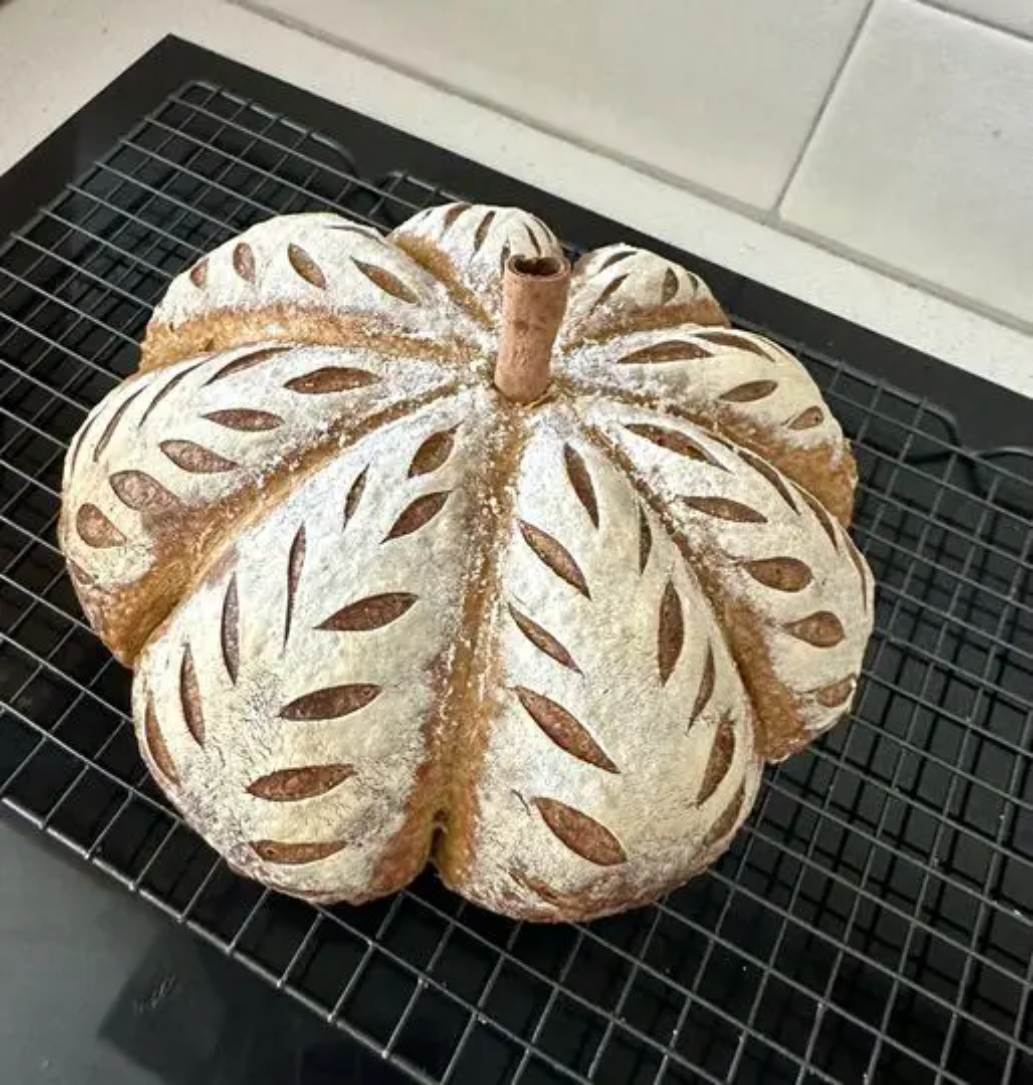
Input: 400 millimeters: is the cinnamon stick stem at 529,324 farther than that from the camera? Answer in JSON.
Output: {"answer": true}
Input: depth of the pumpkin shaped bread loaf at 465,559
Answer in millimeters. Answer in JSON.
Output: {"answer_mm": 555}
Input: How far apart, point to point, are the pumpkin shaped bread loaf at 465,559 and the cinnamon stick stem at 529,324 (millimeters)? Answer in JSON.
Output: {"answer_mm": 67}
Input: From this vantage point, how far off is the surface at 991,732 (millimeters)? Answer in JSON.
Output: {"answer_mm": 672}
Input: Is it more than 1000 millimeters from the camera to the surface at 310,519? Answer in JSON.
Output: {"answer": false}
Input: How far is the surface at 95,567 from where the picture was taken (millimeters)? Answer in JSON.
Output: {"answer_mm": 585}
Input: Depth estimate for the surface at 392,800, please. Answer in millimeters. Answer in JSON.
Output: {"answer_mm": 552}
